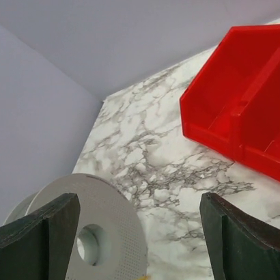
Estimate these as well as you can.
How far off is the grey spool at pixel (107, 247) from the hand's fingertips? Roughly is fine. approx. 0.26 metres
